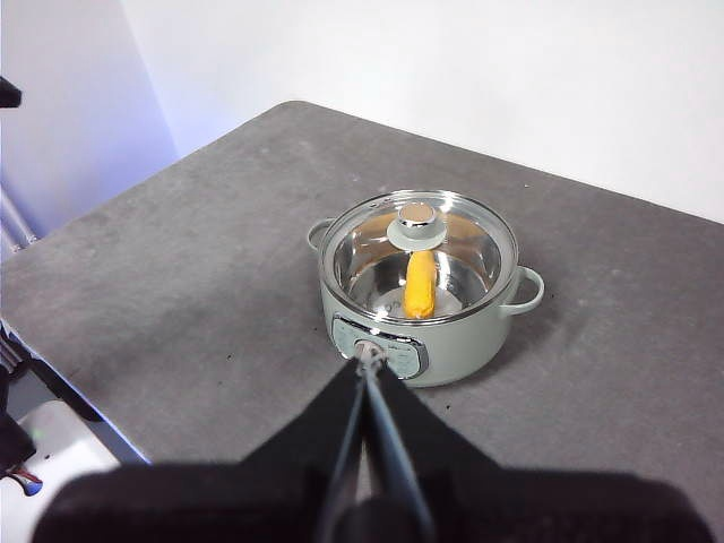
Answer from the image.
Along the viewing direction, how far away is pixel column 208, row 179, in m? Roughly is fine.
That's 0.99 meters.
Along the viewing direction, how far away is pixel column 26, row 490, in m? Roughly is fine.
That's 0.56 meters.
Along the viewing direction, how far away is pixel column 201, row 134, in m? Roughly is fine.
That's 1.58 meters.
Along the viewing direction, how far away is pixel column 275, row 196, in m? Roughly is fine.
That's 0.94 meters.
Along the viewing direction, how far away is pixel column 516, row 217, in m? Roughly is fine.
That's 0.85 meters.
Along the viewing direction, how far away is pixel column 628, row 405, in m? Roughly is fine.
That's 0.60 meters.
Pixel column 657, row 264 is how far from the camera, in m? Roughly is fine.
It's 0.75 meters away.
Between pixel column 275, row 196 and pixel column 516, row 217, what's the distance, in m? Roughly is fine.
0.43 meters
